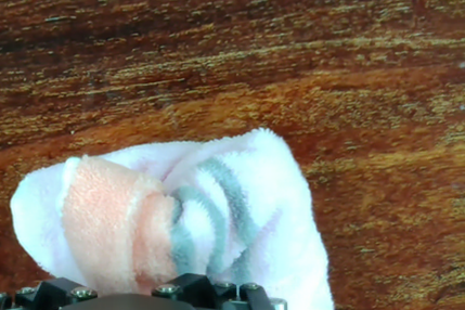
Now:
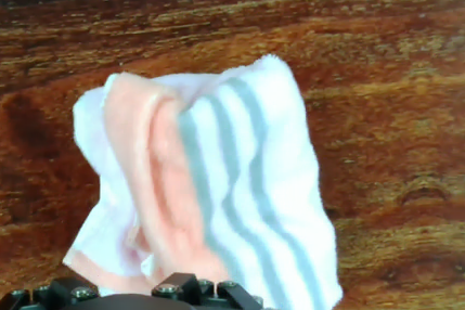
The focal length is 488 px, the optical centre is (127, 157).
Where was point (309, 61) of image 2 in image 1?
[313, 125]
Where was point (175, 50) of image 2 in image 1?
[140, 114]
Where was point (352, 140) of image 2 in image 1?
[371, 224]
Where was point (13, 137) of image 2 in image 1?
out of view
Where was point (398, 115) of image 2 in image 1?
[430, 192]
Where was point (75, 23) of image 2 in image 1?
[13, 82]
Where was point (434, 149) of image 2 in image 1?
out of view
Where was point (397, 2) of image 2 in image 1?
[429, 48]
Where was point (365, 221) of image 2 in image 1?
out of view
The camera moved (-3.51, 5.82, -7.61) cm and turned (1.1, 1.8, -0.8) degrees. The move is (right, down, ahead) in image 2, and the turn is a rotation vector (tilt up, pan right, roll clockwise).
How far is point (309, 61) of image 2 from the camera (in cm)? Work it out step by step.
Match in image 1: (313, 125)
Lens distortion: small
Corrected for the turn = (313, 125) rotated by (-1.1, -1.8, 0.8) degrees = (296, 137)
Parallax in y = 137 - 61 = 76 px
Pixels from centre = 137 - 157 = -20 px
Depth = (focal length * move down - pixels from centre * move ahead) / parallax = (488 * 5.82 - (-20) * (-7.61)) / 76 = (2840.16 - 152.2) / 76 = 2687.96 / 76 = 35.4 cm
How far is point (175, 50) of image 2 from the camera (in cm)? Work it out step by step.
Match in image 1: (140, 114)
Lens distortion: small
Corrected for the turn = (140, 114) rotated by (-1.1, -1.8, 0.8) degrees = (125, 124)
Parallax in y = 124 - 50 = 74 px
Pixels from centre = 124 - 157 = -33 px
Depth = (focal length * move down - pixels from centre * move ahead) / parallax = (488 * 5.82 - (-33) * (-7.61)) / 74 = (2840.16 - 251.13) / 74 = 2589.03 / 74 = 35.0 cm
